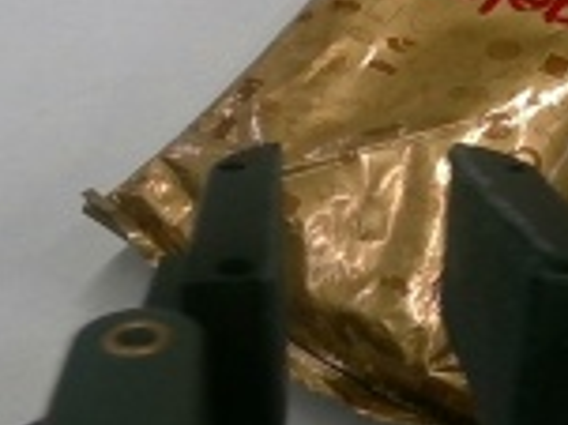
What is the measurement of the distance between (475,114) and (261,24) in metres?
0.08

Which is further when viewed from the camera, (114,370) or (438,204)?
(438,204)

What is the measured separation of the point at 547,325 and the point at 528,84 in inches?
3.19

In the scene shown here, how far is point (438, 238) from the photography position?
0.452ft

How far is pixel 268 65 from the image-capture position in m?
0.16

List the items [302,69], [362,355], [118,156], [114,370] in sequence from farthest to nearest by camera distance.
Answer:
1. [118,156]
2. [302,69]
3. [362,355]
4. [114,370]

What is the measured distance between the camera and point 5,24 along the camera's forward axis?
0.667 ft

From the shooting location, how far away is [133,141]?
0.18m

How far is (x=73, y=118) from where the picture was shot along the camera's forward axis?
0.611ft

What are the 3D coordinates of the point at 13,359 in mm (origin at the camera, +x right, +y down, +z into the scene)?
(-50, 27, 153)

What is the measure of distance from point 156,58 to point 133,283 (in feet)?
0.20

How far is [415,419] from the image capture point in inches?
5.09

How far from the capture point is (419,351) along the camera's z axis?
5.10 inches

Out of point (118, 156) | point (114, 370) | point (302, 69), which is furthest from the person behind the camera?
point (118, 156)

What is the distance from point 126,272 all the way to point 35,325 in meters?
0.02

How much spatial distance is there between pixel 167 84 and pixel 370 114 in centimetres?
6.1

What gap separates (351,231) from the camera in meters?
0.14

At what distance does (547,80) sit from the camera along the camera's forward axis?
0.485ft

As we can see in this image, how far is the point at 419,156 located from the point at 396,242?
1.7 cm

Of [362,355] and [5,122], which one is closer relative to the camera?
[362,355]

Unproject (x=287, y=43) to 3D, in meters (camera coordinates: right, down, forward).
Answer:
(0.001, -0.034, 0.166)

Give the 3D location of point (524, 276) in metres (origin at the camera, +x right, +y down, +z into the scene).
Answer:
(0.023, 0.006, 0.079)

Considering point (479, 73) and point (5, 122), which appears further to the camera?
point (5, 122)
